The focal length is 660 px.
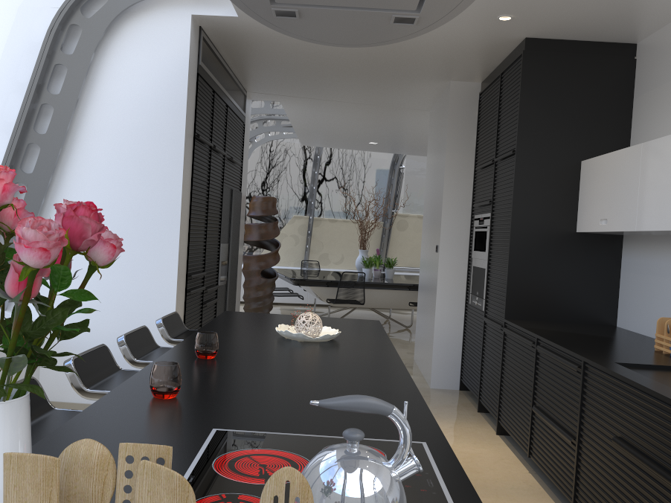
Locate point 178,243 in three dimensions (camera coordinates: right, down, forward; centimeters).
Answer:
(-113, -6, 473)

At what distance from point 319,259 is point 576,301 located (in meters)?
8.63

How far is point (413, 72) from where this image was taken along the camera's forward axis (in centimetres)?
598

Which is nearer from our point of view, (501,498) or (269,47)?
(501,498)

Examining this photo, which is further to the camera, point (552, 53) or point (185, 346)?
point (552, 53)

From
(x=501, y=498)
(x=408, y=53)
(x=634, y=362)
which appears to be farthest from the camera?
(x=408, y=53)

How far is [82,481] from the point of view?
680mm

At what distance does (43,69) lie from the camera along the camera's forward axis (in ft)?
15.1

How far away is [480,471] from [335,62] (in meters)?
3.57

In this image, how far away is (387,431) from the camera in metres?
1.81

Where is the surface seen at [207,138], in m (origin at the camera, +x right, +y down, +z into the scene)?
(-1.05, -0.93, 5.40)

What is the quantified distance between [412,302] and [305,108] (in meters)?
3.52

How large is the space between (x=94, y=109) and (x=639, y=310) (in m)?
4.06

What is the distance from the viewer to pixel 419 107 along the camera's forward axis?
24.7 ft

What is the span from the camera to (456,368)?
20.6ft

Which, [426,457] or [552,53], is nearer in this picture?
[426,457]

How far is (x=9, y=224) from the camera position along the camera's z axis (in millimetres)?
960

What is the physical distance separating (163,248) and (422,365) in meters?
3.30

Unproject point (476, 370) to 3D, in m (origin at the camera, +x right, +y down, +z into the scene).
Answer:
(1.21, 1.02, 5.68)

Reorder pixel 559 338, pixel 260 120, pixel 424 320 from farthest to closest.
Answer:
pixel 260 120 > pixel 424 320 > pixel 559 338

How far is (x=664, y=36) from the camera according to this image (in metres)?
4.41

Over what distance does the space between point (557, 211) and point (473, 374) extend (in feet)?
5.55

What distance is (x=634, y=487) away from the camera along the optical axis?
2732mm
